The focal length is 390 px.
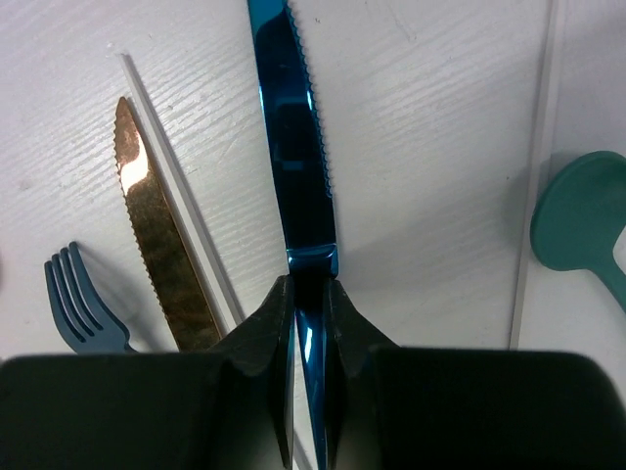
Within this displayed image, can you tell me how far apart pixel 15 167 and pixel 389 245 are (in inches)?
5.80

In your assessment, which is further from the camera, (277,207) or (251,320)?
(277,207)

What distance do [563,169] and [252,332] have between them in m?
0.108

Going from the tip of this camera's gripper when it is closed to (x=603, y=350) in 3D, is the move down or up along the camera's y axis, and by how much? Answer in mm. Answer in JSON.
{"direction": "down", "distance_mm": 26}

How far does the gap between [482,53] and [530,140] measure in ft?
0.113

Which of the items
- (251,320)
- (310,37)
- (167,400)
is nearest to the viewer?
(167,400)

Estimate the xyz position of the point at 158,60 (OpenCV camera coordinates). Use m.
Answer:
(-0.053, -0.061, 0.134)

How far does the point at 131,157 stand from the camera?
0.142 metres

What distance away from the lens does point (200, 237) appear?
15.0 cm

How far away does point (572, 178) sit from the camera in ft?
0.396

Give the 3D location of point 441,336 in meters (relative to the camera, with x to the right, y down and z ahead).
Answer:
(0.054, 0.042, 0.156)

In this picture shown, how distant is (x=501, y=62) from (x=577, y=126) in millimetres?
35

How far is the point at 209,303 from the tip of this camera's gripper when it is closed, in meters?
0.042

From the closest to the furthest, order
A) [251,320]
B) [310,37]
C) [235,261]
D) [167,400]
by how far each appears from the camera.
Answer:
[167,400]
[251,320]
[310,37]
[235,261]

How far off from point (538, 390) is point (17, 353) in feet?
0.678

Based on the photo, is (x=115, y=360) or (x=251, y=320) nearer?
(x=115, y=360)

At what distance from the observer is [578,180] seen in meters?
0.121

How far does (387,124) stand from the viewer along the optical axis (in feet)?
0.445

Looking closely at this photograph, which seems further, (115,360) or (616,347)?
(616,347)

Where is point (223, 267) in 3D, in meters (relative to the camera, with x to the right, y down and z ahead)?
(-0.034, 0.014, 0.153)

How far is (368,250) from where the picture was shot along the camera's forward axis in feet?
0.485

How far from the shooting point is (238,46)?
5.18 inches

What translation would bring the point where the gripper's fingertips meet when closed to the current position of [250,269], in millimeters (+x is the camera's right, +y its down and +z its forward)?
(-23, -7, 3)

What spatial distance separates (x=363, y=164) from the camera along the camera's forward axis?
14.0 cm

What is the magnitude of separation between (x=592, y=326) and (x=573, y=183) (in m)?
0.067

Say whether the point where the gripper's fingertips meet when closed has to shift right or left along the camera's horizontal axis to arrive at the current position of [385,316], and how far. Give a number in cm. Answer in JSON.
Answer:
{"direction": "right", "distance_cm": 3.1}

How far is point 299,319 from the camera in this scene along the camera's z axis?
0.493ft
